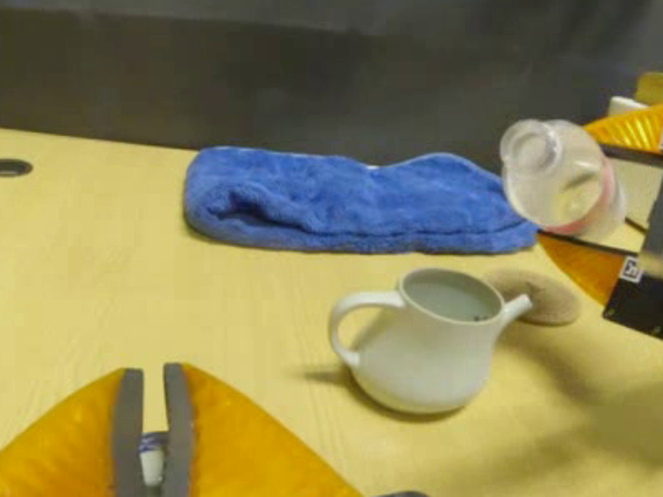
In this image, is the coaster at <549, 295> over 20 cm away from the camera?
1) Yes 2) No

1) Yes

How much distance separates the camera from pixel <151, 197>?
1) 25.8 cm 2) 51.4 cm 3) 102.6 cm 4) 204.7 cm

2) 51.4 cm

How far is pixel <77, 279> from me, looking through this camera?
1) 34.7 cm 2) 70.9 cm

1) 34.7 cm

